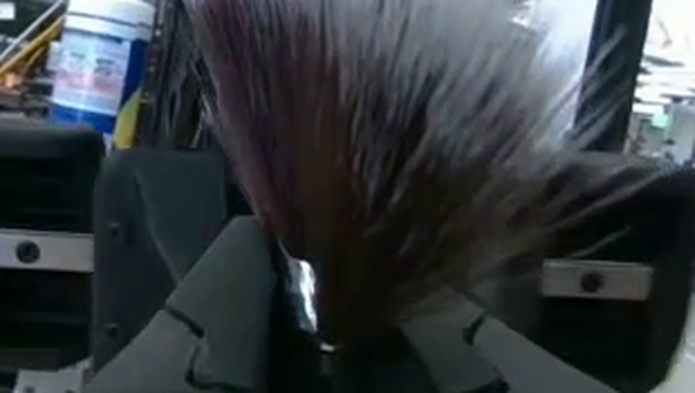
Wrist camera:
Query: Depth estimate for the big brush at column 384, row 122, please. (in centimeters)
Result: ~8.1 cm
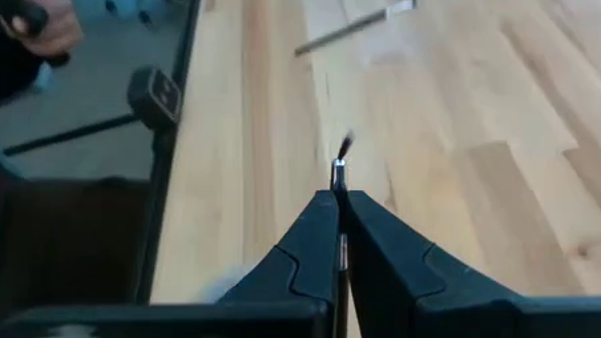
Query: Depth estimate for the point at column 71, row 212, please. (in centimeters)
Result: ~61.4 cm
